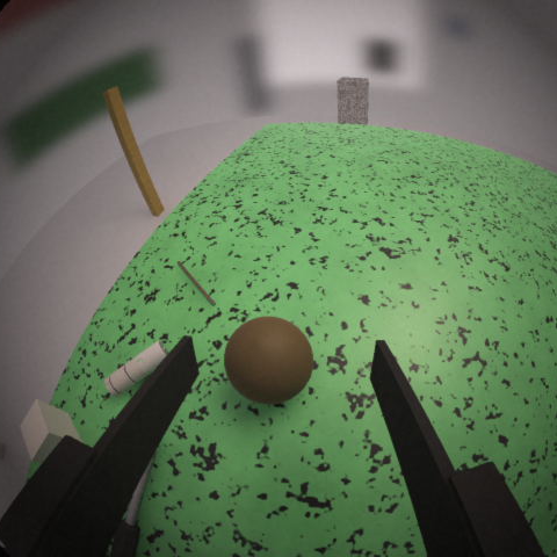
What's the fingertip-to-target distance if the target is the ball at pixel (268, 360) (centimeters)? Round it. 1 cm.
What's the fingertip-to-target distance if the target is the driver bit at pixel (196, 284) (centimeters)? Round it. 15 cm.
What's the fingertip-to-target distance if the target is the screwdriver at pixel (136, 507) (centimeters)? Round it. 16 cm.
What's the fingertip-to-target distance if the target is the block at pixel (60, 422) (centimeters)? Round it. 22 cm.
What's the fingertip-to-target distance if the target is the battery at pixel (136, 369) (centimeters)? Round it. 13 cm.
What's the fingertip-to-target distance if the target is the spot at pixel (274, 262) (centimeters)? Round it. 14 cm.
